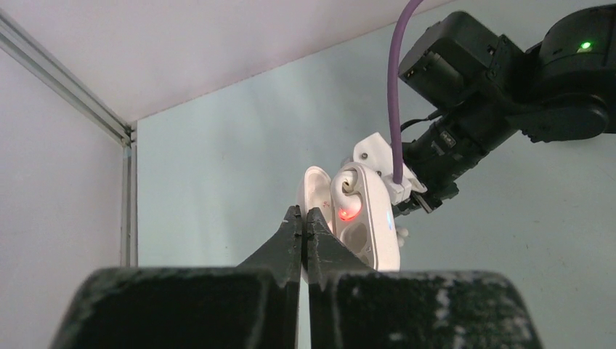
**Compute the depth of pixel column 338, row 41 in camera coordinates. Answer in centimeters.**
64.9 cm

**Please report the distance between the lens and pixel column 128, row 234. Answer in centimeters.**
53.9 cm

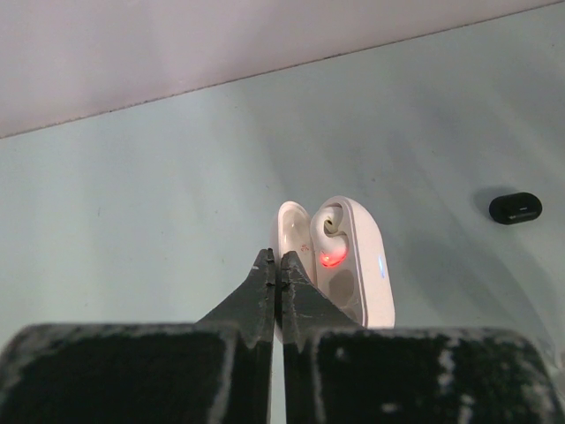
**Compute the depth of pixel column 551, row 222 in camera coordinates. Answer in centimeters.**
49.1 cm

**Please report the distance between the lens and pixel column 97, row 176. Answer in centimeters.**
51.9 cm

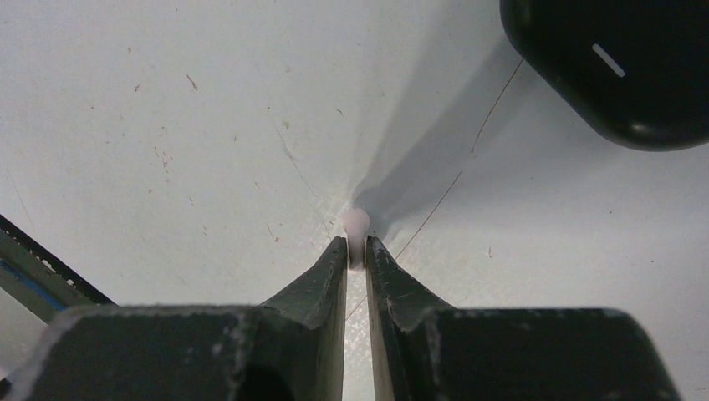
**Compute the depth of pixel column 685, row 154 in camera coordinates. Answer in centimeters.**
10.2 cm

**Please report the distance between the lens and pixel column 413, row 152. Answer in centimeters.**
13.5 cm

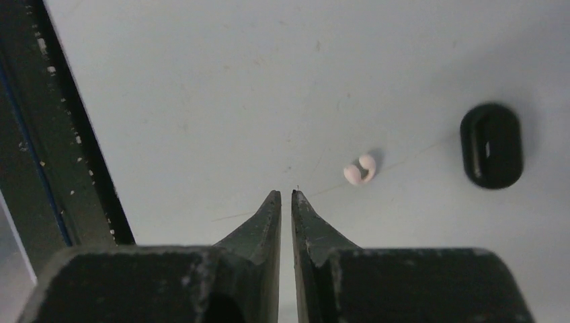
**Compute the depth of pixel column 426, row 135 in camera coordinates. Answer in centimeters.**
23.8 cm

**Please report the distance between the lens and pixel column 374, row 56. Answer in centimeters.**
23.7 cm

